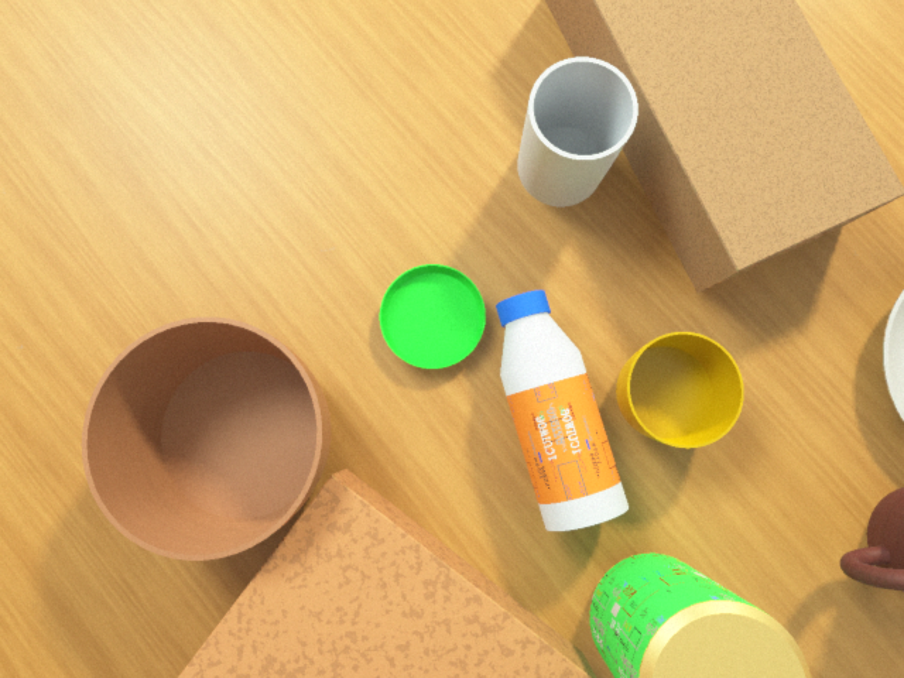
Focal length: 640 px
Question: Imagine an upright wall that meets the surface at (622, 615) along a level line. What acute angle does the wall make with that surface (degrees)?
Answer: 0°

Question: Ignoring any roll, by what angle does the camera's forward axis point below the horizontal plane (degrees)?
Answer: 82°

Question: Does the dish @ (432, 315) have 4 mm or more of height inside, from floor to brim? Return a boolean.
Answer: true

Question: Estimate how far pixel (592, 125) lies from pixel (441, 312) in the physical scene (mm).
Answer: 150 mm

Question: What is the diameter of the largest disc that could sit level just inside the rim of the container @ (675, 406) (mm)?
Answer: 62 mm

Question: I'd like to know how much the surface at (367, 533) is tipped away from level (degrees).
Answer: 0°

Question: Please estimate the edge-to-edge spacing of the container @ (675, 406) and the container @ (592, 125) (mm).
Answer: 97 mm

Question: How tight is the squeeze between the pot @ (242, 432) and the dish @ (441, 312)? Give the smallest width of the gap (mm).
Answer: 47 mm

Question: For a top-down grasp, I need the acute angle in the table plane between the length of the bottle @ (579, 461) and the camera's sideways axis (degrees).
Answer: 74°

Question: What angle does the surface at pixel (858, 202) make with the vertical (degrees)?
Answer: 90°

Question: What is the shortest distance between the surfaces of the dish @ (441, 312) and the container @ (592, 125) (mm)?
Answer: 69 mm

